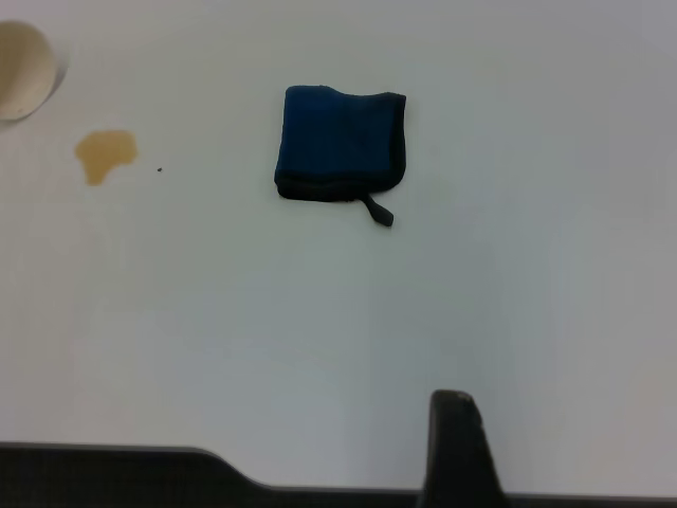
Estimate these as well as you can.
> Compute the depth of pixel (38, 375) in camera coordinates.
48.4 centimeters.
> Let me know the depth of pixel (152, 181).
56.8 centimeters.
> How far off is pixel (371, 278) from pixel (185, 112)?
24.4 centimeters.
